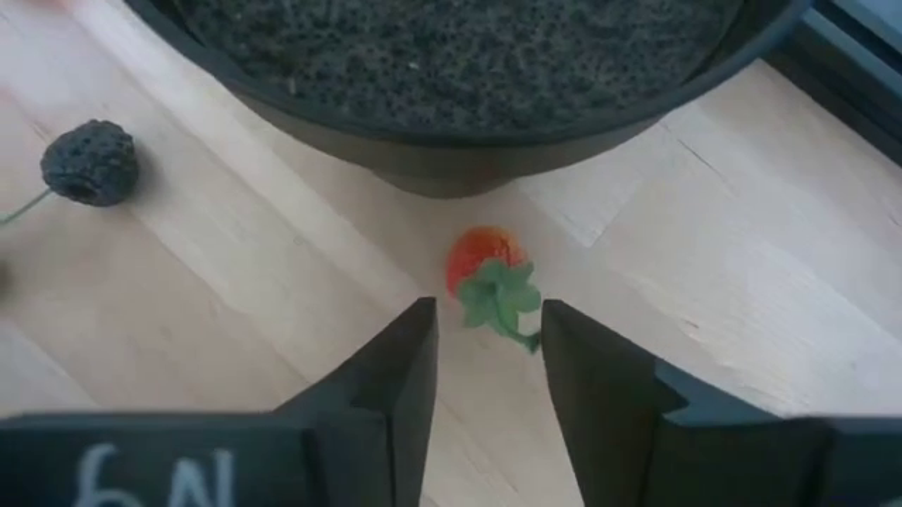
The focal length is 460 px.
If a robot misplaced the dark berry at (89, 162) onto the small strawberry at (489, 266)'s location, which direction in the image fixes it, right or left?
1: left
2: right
1
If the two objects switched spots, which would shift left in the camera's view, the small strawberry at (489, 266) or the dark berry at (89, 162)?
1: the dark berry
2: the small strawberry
2
